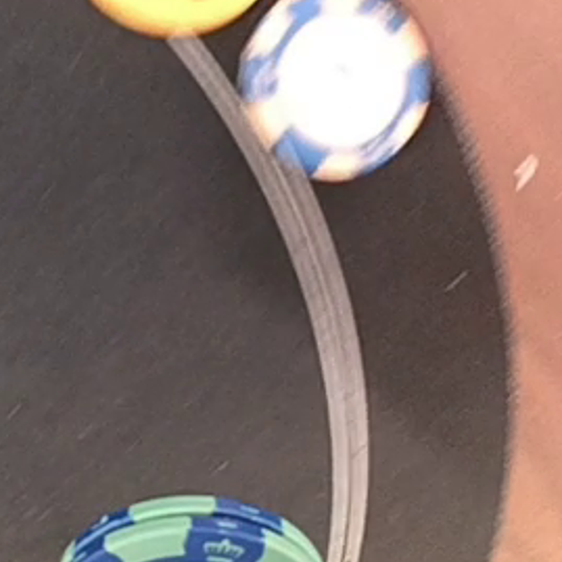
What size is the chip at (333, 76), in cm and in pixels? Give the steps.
Physical size ≈ 4.1 cm
Edge pixels: (269, 12), (402, 145)
Apparent size = sqrt((402 - 269)^2 + (145 - 12)^2) = 188 px
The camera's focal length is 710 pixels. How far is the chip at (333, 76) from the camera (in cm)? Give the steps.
Distance from the camera = focal length * physical size / apparent size = 710 * 4.1 / 188 = 15.5 cm
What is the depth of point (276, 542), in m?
0.083
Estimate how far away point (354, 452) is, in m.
0.174
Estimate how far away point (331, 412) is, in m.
0.172
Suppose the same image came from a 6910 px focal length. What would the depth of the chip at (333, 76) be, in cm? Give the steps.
Distance from the camera = focal length * physical size / apparent size = 6910 * 4.1 / 188 = 150.7 cm
